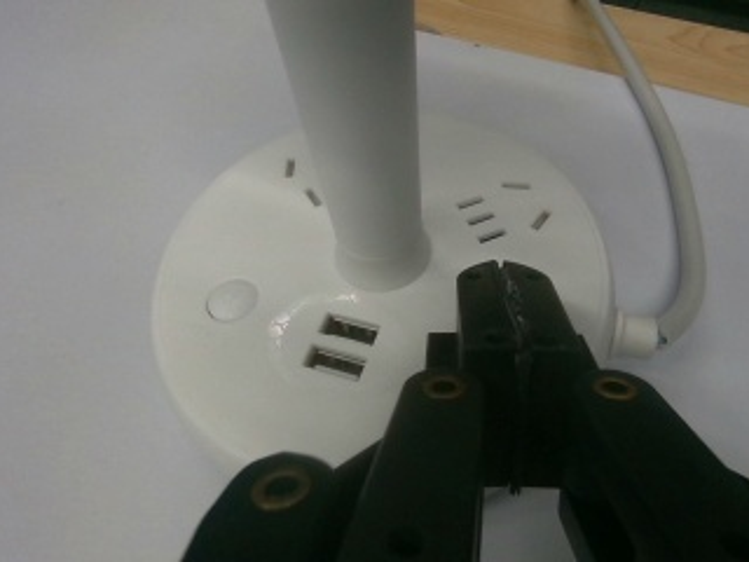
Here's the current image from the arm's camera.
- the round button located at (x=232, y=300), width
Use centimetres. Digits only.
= 1.2
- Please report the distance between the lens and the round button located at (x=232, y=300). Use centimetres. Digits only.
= 12.2
